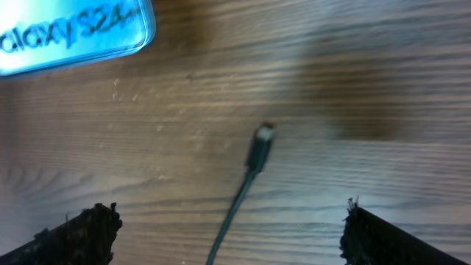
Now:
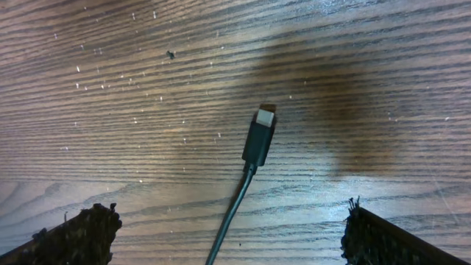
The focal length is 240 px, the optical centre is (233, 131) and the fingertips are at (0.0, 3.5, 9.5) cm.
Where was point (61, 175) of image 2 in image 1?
[94, 168]
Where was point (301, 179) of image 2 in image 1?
[295, 186]
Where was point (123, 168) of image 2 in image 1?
[146, 166]
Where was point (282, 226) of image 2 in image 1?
[277, 223]
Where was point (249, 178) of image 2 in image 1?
[248, 183]
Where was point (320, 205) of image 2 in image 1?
[310, 207]
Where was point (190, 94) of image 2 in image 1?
[205, 110]
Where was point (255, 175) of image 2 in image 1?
[254, 180]
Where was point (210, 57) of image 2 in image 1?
[223, 81]
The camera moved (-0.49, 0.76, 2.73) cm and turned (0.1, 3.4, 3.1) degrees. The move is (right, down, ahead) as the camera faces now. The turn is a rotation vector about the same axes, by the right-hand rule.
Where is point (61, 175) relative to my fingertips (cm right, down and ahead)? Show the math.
Match in image 1: (94, 168)
Lens distortion: small
With the camera's turn undone = (94, 168) rotated by (-0.1, -3.4, -3.1) degrees = (77, 178)
Shift in x = 77 - 61 = 16 px
Pixels from centre = 77 - 233 = -156 px
Depth = (focal length * move right - pixels from centre * move ahead) / shift = (240 * (-0.49) - (-156) * 2.73) / 16 = (-117.6 - (-425.88)) / 16 = 308.28 / 16 = 19.3 cm
Right of the camera ~ -14.1 cm
Down from the camera ~ 3.6 cm
From the fingertips = (right, down, depth) - fingertips = (-14.1, 3.6, 19.3) - (0.0, 3.5, 9.5) = (-14.1, 0.1, 9.8) cm
Is that point where the fingertips would close? no
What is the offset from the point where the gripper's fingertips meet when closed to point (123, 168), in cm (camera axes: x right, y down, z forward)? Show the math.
Match in image 1: (146, 166)
Lens distortion: small
With the camera's turn undone = (146, 166) rotated by (-0.1, -3.4, -3.1) degrees = (132, 172)
Shift in x = 132 - 123 = 9 px, too small to triangulate
Depth ~ 16.1 cm
Right of the camera = (x - centre x) * depth / focal length = (123 - 233) * 16.1 / 240 = -7.4 cm
Down from the camera = (y - centre y) * depth / focal length = (168 - 131) * 16.1 / 240 = 2.5 cm
From the fingertips = (right, down, depth) - fingertips = (-7.4, 2.5, 16.1) - (0.0, 3.5, 9.5) = (-7.4, -1.0, 6.6) cm
Is that point where the fingertips would close? no
